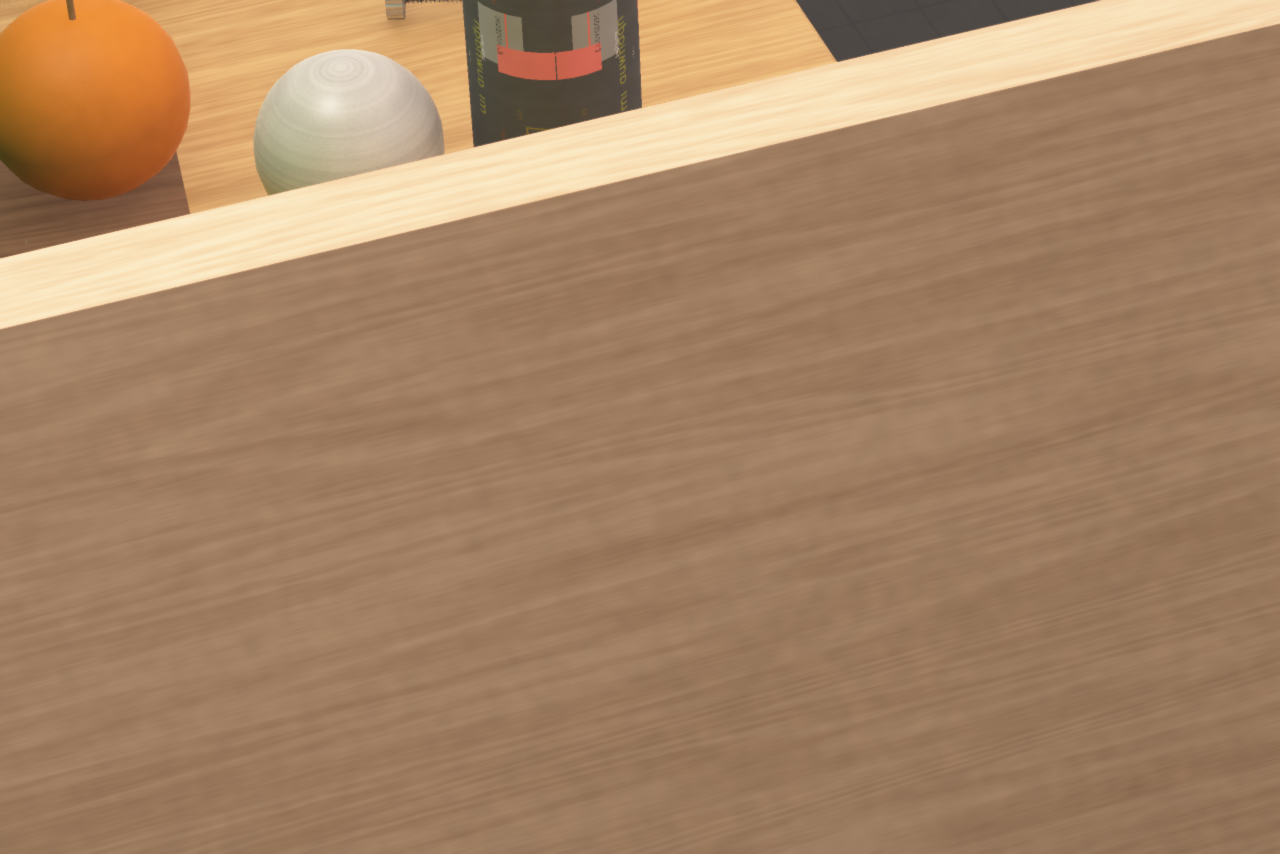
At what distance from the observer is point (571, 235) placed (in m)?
0.706

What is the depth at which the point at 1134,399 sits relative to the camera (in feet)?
2.576

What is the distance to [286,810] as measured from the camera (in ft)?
2.550

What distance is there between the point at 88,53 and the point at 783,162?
638 mm

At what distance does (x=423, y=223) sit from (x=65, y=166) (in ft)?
2.105

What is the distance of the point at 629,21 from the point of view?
1.290 m

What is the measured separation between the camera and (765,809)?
2.716 ft

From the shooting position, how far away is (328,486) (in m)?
0.725

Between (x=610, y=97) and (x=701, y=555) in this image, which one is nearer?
(x=701, y=555)

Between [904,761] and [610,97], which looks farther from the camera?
[610,97]

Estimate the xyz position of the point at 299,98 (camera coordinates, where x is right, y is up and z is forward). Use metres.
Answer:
(-0.117, 0.113, 1.288)

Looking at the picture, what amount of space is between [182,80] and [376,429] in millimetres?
632

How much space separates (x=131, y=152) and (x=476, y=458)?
609mm

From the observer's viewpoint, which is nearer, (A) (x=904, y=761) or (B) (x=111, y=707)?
(B) (x=111, y=707)

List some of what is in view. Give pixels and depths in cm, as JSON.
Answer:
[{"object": "ball", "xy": [343, 121], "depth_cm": 128.2}]

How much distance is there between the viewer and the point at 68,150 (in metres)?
1.308

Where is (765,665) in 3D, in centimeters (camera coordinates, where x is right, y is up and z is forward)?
(2.7, -5.1, 79.8)

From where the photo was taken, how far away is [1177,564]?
2.699 ft
